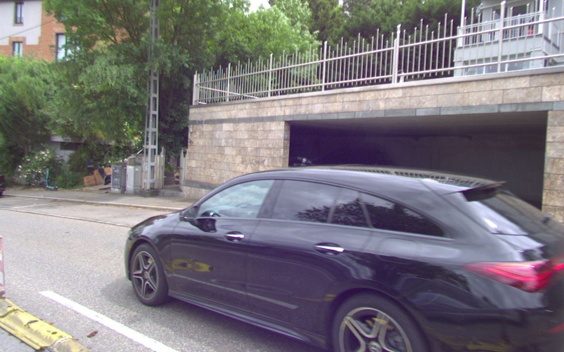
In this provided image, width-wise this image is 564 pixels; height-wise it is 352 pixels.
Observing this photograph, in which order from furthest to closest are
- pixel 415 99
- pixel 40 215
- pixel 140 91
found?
pixel 140 91, pixel 40 215, pixel 415 99

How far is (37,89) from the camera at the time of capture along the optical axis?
20.6m

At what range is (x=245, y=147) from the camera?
12.3 metres

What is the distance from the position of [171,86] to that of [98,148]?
24.9 feet

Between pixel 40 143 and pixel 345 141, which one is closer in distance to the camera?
pixel 345 141

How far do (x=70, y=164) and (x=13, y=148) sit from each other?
5090mm

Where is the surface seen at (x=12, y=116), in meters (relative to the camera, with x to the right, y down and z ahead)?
(-12.91, -2.81, 19.26)

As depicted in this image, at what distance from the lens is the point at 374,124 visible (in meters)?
11.3

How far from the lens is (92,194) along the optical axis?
18111 mm

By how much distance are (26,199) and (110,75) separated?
256 inches

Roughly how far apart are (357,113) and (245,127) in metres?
4.32

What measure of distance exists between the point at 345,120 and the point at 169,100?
918 centimetres

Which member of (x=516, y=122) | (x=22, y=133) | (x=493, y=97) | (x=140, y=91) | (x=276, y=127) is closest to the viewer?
(x=493, y=97)

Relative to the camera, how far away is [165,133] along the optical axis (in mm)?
17226

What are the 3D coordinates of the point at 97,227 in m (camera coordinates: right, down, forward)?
(-4.41, 1.19, 9.65)

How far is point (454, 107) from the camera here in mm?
7488

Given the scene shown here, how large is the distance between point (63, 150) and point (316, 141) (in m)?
13.3

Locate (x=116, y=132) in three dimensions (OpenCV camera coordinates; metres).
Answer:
(-7.23, -1.88, 17.52)

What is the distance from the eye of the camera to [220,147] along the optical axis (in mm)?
13281

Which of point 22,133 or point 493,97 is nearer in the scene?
point 493,97

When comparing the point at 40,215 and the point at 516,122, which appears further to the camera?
the point at 40,215

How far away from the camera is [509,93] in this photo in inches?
268

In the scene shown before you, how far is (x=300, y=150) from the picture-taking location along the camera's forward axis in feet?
42.6
